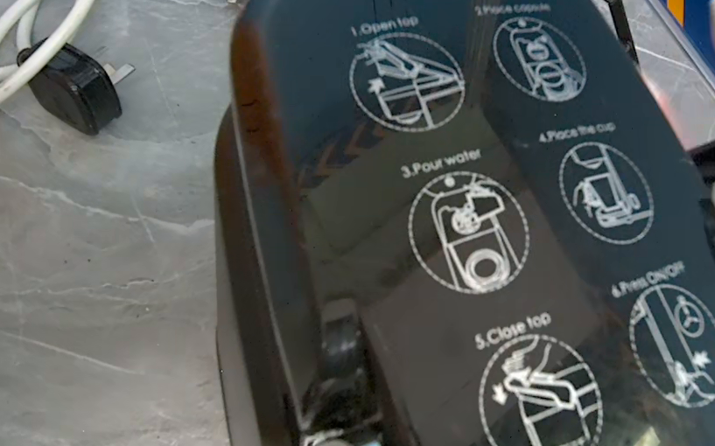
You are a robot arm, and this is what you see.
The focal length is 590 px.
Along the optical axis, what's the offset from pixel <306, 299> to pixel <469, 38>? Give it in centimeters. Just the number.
2.1

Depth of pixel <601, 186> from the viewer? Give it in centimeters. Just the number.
11.3

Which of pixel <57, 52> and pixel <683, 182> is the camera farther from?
pixel <57, 52>

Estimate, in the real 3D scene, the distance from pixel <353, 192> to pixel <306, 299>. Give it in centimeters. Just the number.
2.0

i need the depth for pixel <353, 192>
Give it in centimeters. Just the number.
10.9

